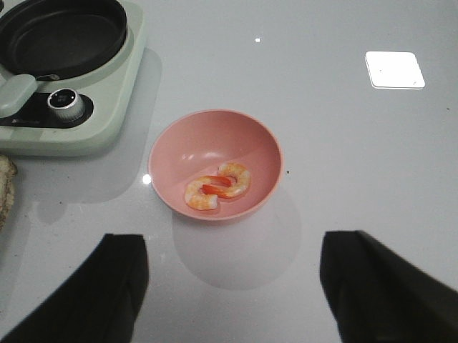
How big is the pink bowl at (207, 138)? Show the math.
Actual size ≈ 13.4 cm
Opposite edges: (148, 165), (282, 165)
Size in the image = 282 − 148 = 134 px
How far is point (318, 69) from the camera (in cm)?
51.6
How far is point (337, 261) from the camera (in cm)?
9.6
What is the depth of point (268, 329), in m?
0.324
